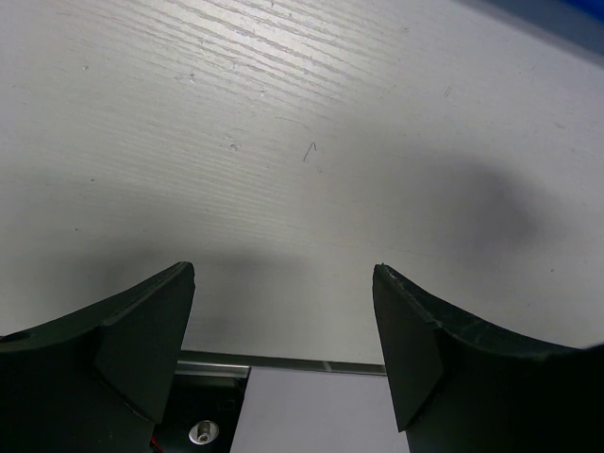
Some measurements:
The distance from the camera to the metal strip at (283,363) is 26 centimeters.
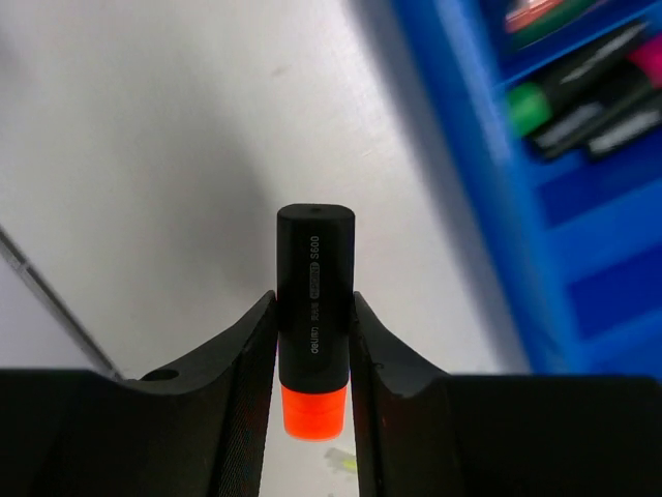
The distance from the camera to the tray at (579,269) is 29 centimeters.
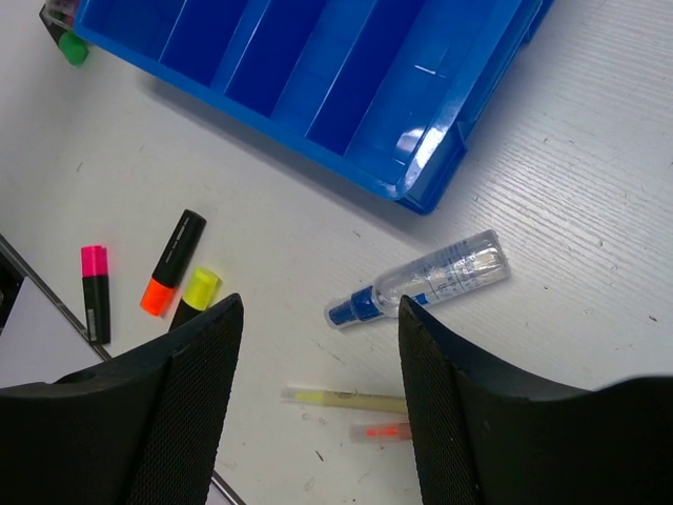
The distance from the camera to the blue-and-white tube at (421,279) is 27 centimeters.
